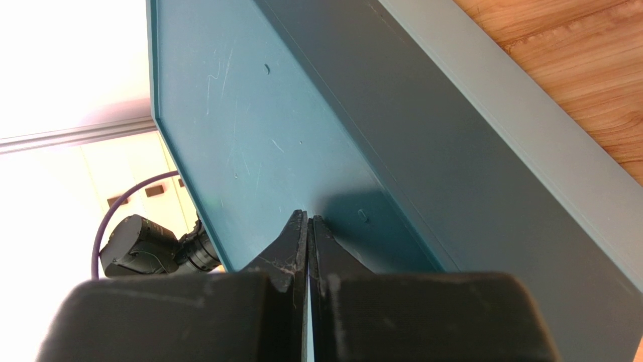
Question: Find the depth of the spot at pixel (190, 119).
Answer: About 25.1 centimetres

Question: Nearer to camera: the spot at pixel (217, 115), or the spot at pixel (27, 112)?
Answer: The spot at pixel (217, 115)

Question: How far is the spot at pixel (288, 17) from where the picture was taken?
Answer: About 14.2 centimetres

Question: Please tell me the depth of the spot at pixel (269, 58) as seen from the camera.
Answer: About 14.2 centimetres

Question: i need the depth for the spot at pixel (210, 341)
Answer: About 2.9 centimetres

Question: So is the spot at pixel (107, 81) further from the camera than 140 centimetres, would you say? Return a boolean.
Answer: False

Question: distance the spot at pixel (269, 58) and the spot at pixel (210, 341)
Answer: About 13.2 centimetres

